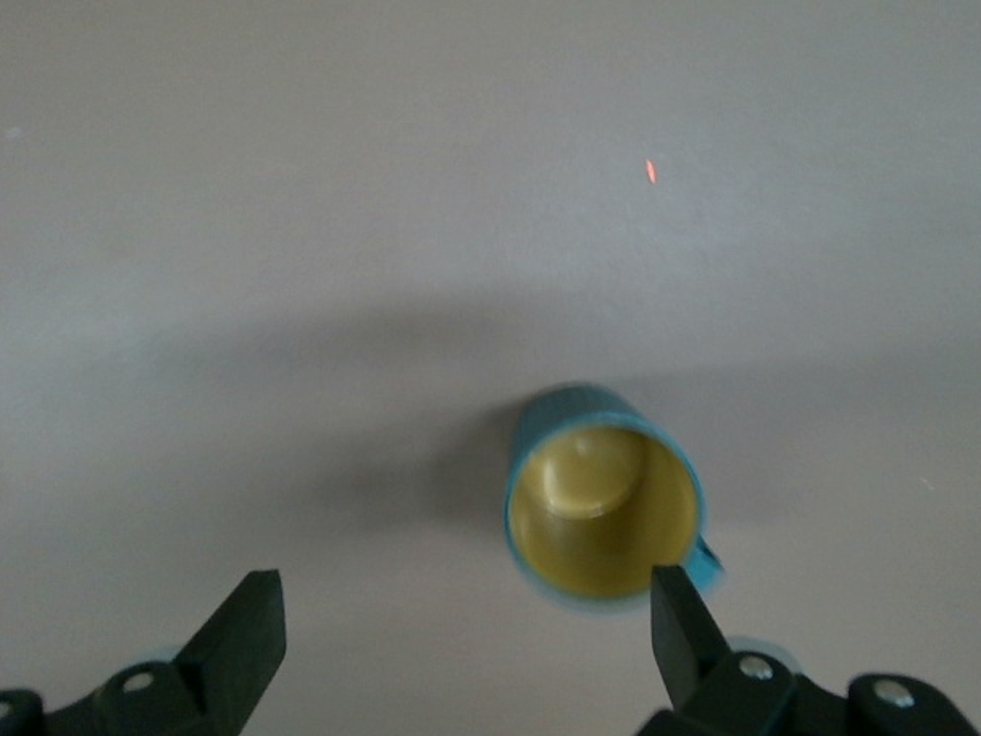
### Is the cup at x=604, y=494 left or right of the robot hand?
right

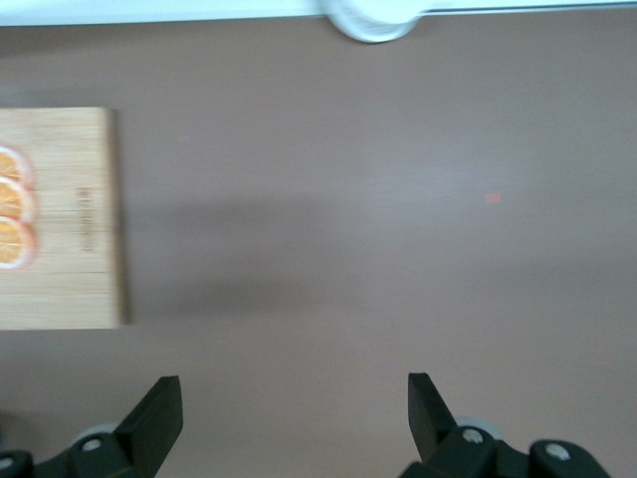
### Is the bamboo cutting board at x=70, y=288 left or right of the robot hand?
left

